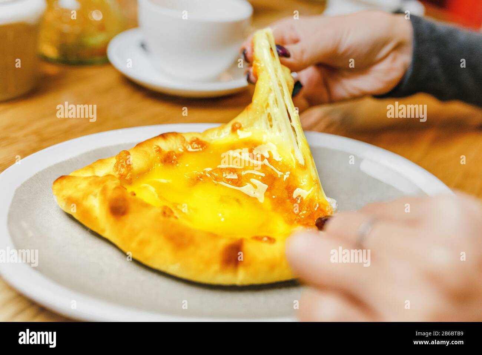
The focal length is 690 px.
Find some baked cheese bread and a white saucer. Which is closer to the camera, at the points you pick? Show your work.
Baked cheese bread: pixel (211, 189), depth ≈ 46.4 cm
White saucer: pixel (163, 80), depth ≈ 65.9 cm
Compare the depths: 46.4 < 65.9
Closer to the camera: baked cheese bread
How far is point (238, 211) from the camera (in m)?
0.450
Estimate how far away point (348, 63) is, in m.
0.653
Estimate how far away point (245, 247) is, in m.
0.418
